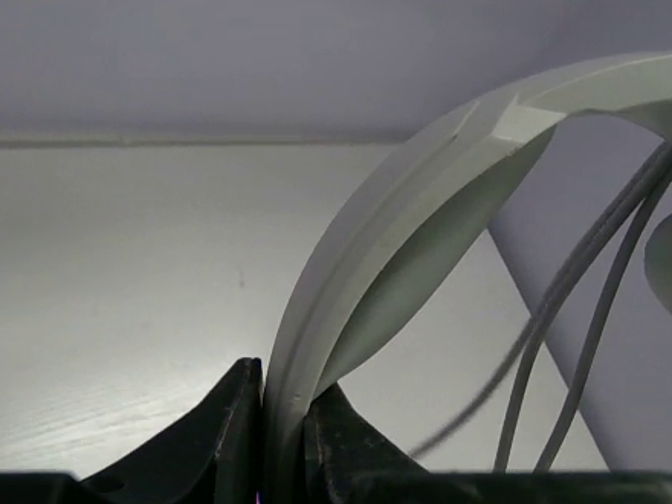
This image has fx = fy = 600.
> How much distance separates the camera from point (245,202)? Answer in a sentence.
I'd estimate 74.2 centimetres.
> At what distance from the camera does point (539,104) appear? Tell me briefly.
11.1 centimetres or so.
> Say the depth of point (381,17). Tell me briefly.
69.6 centimetres or so.
> Say which is more distant from the camera: point (599,455) or point (193,112). Answer in a sentence.
Point (599,455) is farther.
> Tell me how far into the scene point (597,22) sits, measured from the camera. Tell me briefly.
81.6 centimetres from the camera.
> Please tell me the depth of point (264,443) as seen from the camera. Answer in a sentence.
It's about 11.3 centimetres away.
> Length of the straight line joining point (539,104) and point (381,17)? Tell me briefly.
Approximately 63.1 centimetres.
